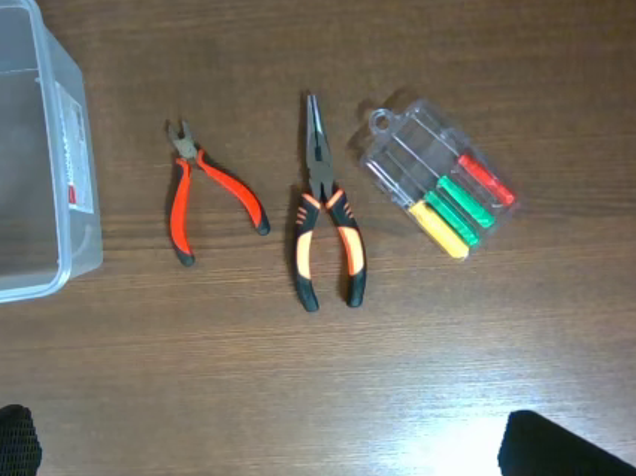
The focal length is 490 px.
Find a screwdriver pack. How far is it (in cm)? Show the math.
Pixel: (433, 173)
Endpoints: (373, 112), (493, 231)
Size in the image = √((493 − 373)² + (231 − 112)²) = 169 px
True size ≈ 13.5 cm
Distance = focal length × true size / size in the image = 490 × 13.5 / 169 = 39.1 cm
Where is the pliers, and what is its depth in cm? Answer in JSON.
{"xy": [191, 157], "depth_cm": 38.0}
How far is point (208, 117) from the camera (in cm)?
38.5
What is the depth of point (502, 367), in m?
0.39
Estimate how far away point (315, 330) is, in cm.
39.1
